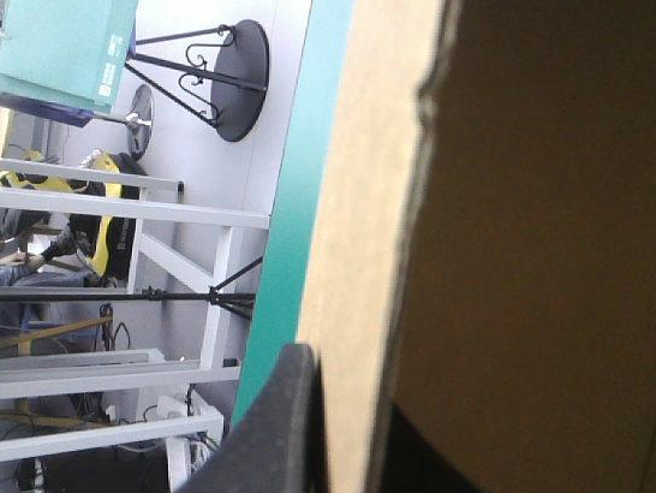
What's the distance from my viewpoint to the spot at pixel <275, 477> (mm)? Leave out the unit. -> 73
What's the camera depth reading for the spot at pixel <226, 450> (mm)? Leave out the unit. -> 80
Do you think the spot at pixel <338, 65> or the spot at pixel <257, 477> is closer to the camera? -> spot at pixel <257, 477>
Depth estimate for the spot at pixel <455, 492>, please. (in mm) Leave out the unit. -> 70
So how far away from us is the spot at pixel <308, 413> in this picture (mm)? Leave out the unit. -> 91
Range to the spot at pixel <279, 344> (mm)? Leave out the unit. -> 451
